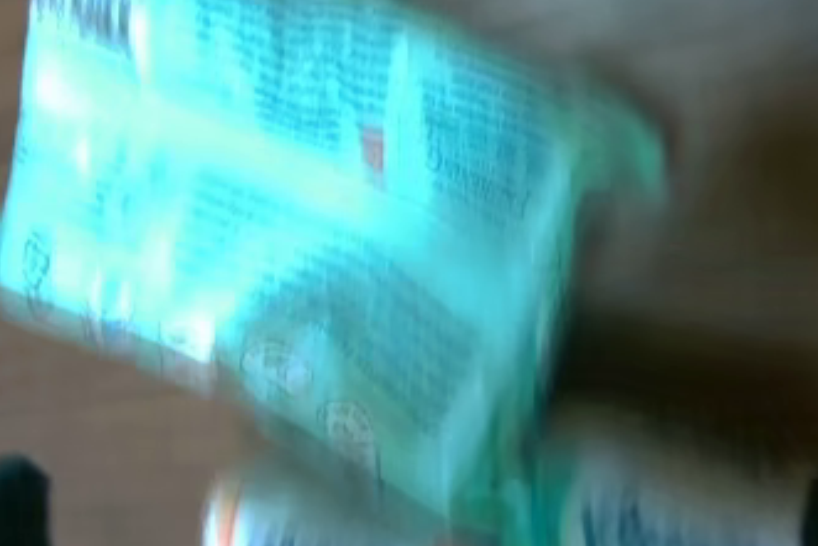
Relative to the end effector, the teal foil packet located at x=307, y=174 falls on the left.
Along the gripper's pointing direction, the teal foil packet located at x=307, y=174 lies ahead of the fingertips by 49 millimeters.
